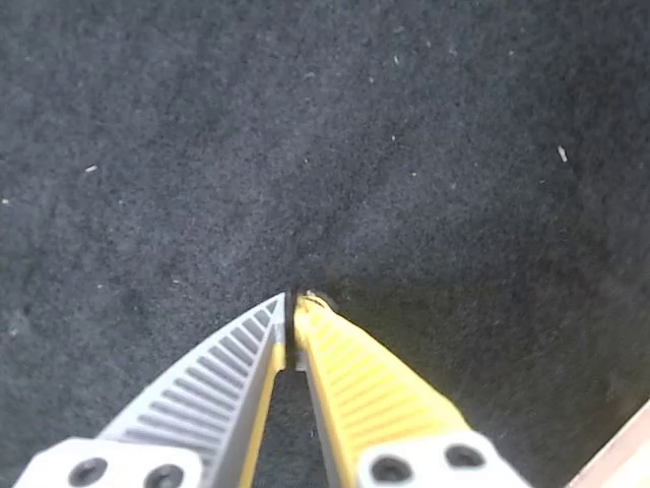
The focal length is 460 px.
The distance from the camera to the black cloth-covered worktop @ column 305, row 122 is 11.5cm.
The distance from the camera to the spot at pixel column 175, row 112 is 11.4cm.
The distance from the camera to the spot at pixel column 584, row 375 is 13.3cm.
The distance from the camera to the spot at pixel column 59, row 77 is 11.1cm.
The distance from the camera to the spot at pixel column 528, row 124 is 11.6cm.
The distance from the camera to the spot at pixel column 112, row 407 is 13.1cm.
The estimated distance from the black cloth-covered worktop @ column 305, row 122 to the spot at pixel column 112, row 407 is 9.6cm.
